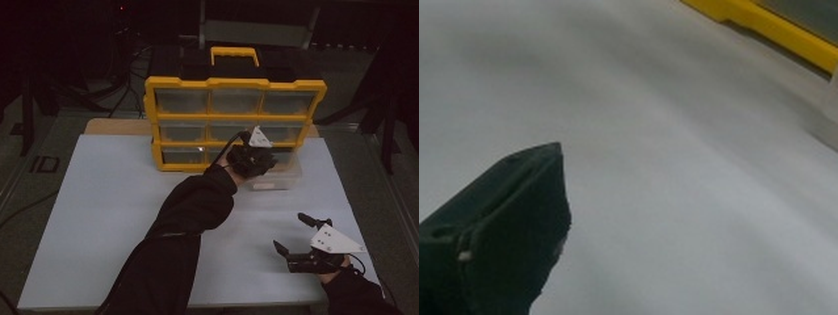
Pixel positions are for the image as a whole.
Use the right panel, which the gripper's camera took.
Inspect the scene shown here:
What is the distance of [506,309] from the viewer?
7.3 cm

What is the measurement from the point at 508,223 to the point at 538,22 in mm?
287

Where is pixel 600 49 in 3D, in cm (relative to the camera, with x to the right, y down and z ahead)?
(-1.8, -7.7, 31.5)

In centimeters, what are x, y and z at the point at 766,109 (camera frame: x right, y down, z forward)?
(9.2, -3.2, 27.8)

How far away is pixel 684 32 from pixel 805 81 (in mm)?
104

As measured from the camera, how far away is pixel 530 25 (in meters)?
0.331

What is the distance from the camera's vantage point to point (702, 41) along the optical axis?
0.339m

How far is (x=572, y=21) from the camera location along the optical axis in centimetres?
34.3

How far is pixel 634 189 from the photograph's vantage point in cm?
21.9

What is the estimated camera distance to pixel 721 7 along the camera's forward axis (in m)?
0.355

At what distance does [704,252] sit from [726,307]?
28 mm

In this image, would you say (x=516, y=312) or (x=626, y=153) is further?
(x=626, y=153)

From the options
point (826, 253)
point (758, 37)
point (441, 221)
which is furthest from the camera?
point (758, 37)

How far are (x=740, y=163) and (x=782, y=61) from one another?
0.438 ft

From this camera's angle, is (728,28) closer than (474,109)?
No

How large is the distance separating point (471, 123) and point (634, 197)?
0.321 ft

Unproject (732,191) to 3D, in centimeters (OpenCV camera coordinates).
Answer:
(5.4, 1.8, 22.1)

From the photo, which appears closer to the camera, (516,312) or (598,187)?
(516,312)

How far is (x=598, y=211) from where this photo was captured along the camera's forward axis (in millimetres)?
208

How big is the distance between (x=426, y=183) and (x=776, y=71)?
0.238 meters

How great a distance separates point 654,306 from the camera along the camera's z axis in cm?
17.4

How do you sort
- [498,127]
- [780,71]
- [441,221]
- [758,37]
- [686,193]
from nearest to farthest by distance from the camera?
[441,221] < [686,193] < [498,127] < [780,71] < [758,37]

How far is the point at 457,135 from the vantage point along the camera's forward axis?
0.787 ft
